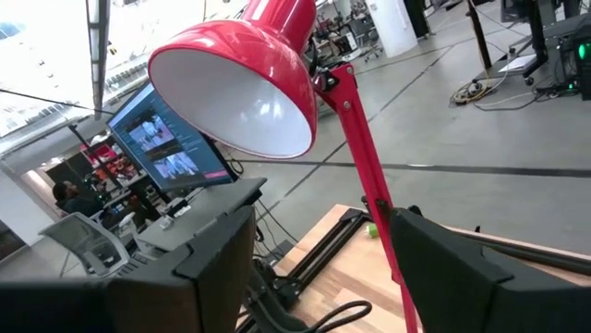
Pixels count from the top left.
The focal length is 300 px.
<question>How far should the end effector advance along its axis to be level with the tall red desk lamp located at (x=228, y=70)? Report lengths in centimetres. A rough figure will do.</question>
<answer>Around 15 cm forward.</answer>
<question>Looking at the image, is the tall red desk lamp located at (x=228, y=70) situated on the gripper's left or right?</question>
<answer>Going by the photo, left.</answer>
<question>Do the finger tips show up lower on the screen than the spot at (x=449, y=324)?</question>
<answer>No.</answer>
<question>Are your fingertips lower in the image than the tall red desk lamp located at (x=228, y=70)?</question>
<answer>Yes.</answer>
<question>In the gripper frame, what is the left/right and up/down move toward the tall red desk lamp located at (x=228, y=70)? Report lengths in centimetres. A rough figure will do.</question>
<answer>Move 6 cm left and 4 cm up.</answer>
